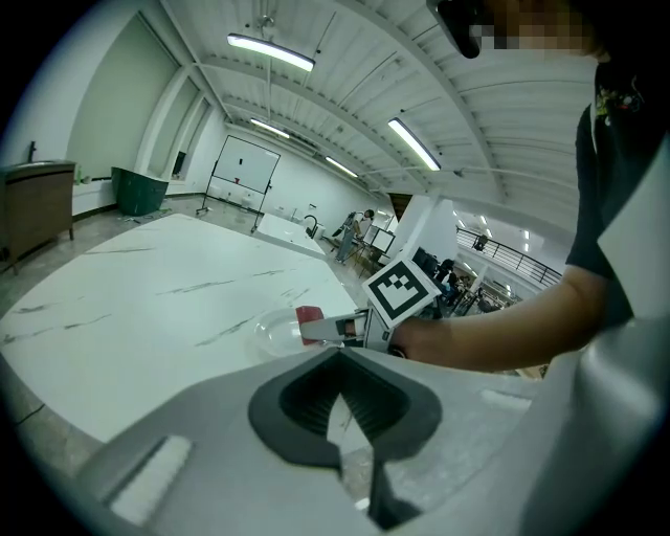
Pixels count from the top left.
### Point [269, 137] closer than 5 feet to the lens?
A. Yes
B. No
B. No

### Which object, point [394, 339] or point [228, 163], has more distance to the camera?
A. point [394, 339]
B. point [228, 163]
B. point [228, 163]

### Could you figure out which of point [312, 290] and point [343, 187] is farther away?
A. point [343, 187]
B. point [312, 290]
A. point [343, 187]

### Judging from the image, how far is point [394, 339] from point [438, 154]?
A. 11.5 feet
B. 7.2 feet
A. 11.5 feet

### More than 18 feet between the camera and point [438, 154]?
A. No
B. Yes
A. No

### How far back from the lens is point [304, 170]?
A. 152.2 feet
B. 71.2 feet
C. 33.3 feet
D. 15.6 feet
D. 15.6 feet

